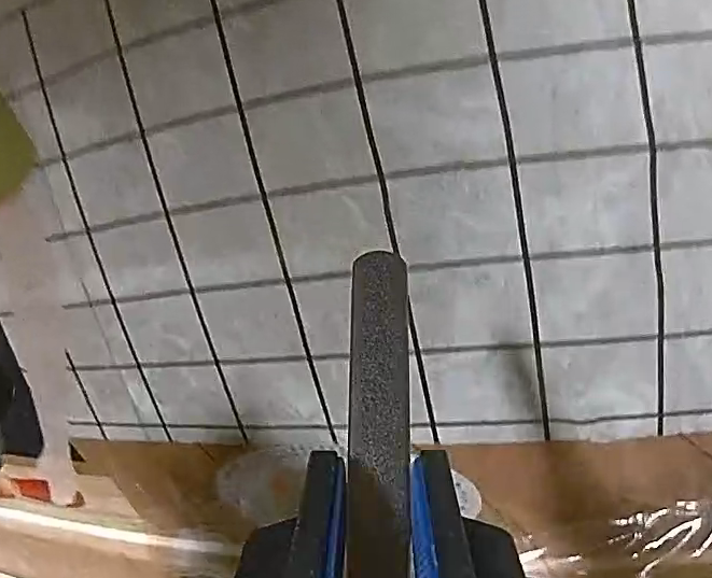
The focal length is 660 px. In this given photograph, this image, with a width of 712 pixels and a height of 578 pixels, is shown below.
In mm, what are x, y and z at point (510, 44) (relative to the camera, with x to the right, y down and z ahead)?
(43, -69, 174)

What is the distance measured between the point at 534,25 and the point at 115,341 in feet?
0.671

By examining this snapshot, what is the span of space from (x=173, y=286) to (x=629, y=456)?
179mm

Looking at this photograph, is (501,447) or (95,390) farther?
(95,390)

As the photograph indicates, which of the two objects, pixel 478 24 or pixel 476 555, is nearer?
pixel 476 555

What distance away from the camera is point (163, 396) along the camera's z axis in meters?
0.273

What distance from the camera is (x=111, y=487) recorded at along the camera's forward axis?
0.315 m

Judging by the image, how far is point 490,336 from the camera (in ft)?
0.703

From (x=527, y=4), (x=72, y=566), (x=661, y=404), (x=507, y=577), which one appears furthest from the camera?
(x=72, y=566)

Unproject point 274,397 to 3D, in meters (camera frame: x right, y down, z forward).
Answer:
(-0.032, 0.042, 0.254)

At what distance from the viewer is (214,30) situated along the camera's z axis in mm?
198

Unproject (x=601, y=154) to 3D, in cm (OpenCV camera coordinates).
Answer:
(7.0, -3.9, 17.9)

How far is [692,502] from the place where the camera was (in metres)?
0.213

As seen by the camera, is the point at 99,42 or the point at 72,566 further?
the point at 72,566

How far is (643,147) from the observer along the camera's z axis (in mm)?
174

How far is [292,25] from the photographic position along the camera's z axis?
0.624 feet

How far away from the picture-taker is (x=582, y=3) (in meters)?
0.162

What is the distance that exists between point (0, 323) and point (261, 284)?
0.153 meters

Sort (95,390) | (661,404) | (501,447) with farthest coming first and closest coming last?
(95,390) > (501,447) > (661,404)

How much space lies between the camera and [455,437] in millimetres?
235

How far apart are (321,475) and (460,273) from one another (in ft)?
0.376

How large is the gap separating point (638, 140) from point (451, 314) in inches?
3.22

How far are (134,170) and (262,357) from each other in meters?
0.084
